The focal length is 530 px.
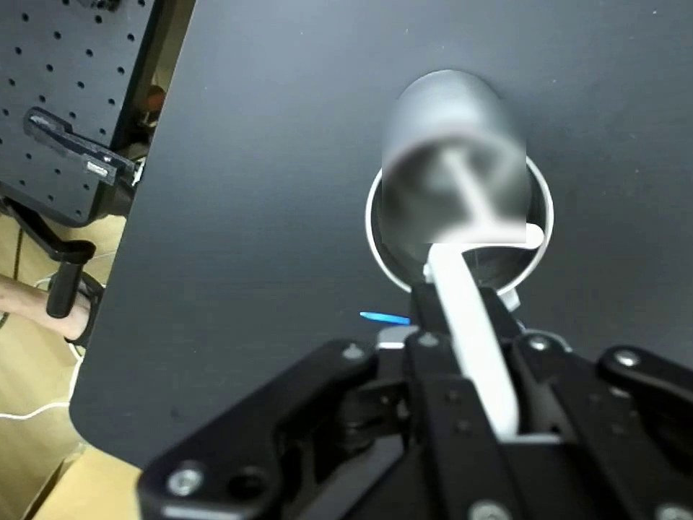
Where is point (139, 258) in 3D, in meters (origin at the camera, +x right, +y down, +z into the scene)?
(-0.211, -0.001, 0.547)

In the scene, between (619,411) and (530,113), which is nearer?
(619,411)

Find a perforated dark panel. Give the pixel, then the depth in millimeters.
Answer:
[40,87], 485 millimeters

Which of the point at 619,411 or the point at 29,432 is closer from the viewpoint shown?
the point at 619,411

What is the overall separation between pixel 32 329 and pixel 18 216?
125.3 cm

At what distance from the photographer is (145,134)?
0.529 metres

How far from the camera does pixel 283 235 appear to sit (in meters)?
0.511

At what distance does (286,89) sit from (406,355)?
37.9 cm

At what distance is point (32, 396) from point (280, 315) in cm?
156.0

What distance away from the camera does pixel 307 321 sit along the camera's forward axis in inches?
21.50

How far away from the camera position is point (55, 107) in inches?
19.31

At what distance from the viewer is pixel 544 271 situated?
1.590ft

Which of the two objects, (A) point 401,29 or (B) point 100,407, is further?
(B) point 100,407

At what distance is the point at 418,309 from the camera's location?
0.493ft

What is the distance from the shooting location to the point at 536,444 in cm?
9.5

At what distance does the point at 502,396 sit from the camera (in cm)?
11.8

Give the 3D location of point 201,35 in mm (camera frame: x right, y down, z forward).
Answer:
(-122, -188, 448)

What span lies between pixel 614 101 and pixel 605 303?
0.184 meters
